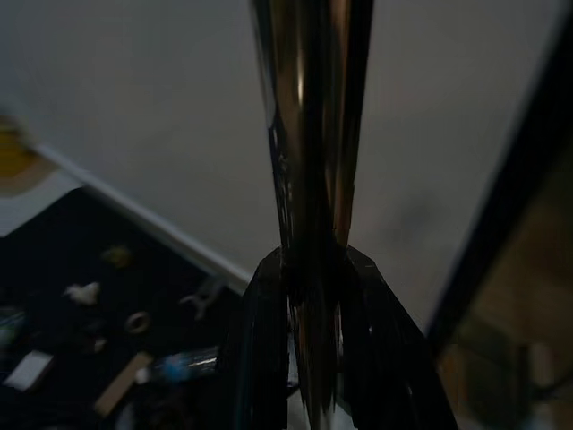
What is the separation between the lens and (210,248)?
906 mm

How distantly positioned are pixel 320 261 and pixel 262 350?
27mm

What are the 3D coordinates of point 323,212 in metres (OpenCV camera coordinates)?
(0.007, -0.002, 0.078)

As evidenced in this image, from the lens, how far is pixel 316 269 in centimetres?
8.6

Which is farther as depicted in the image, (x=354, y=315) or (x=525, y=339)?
(x=525, y=339)

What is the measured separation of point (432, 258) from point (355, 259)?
381 mm

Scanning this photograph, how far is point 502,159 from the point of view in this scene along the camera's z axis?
0.30m

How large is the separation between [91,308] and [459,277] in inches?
35.85

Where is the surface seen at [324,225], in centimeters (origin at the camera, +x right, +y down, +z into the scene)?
(0.8, 0.1, 8.0)

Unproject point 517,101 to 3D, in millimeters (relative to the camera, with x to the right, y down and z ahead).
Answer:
(162, -85, 260)

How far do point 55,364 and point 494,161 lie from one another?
1.00 meters

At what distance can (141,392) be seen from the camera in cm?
77.9

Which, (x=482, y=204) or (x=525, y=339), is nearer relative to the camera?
(x=482, y=204)

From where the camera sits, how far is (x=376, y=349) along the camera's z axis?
0.07 m

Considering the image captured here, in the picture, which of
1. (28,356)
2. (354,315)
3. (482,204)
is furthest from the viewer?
(28,356)

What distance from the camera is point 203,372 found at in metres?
0.81

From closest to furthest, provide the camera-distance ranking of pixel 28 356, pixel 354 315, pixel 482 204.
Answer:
pixel 354 315 < pixel 482 204 < pixel 28 356

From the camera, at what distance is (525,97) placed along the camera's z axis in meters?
0.26

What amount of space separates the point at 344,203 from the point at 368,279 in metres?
0.02

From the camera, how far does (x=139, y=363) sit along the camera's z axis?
2.791 ft

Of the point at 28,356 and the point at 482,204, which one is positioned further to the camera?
the point at 28,356

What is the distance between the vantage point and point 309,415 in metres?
0.11

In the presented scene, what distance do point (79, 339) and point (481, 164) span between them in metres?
0.93
